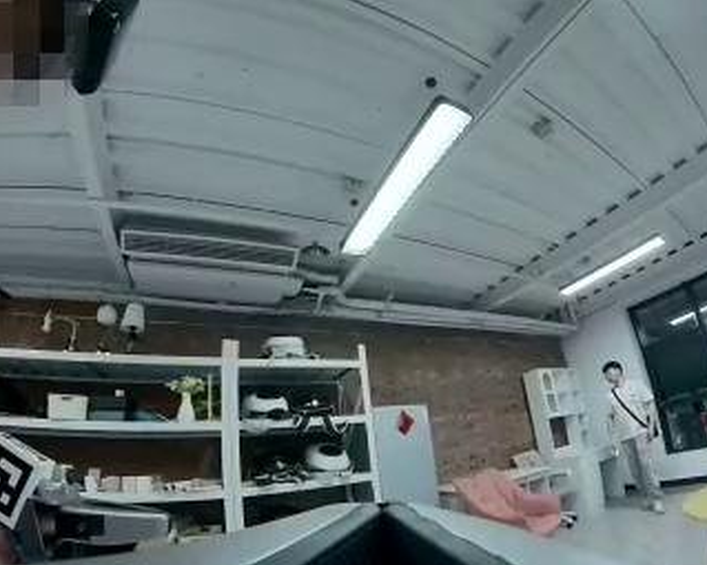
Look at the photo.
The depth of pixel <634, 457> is 8.6 ft.
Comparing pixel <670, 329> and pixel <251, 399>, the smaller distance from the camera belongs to pixel <251, 399>.
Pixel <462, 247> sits 10.4 ft from the camera.
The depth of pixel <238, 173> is 7.2 ft.
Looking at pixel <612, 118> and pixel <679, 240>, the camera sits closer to pixel <612, 118>.
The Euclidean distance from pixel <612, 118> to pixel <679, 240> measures 8.7 ft.
